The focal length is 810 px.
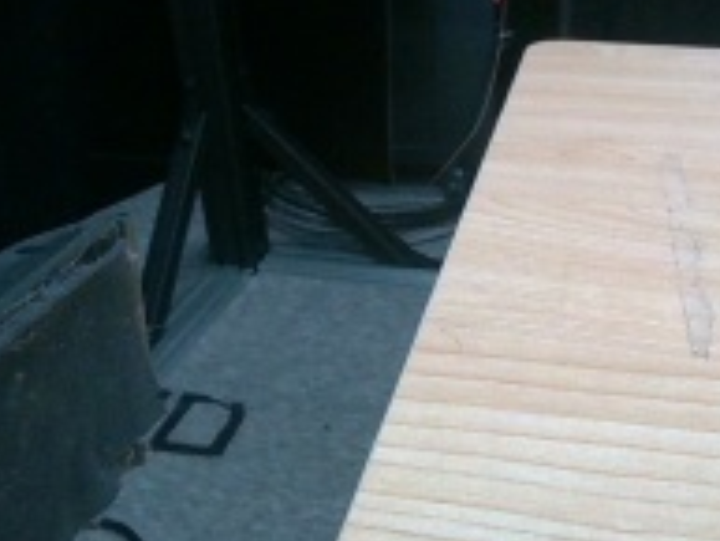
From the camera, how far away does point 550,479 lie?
0.181m

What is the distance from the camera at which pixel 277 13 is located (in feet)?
3.563

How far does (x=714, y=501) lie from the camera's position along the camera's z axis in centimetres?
17.2

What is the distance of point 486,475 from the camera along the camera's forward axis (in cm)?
18.4

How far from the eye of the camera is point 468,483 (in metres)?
0.183

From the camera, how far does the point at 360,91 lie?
113.2 cm

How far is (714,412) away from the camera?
0.639ft

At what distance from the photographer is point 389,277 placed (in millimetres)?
1001

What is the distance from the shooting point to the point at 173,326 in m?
0.918
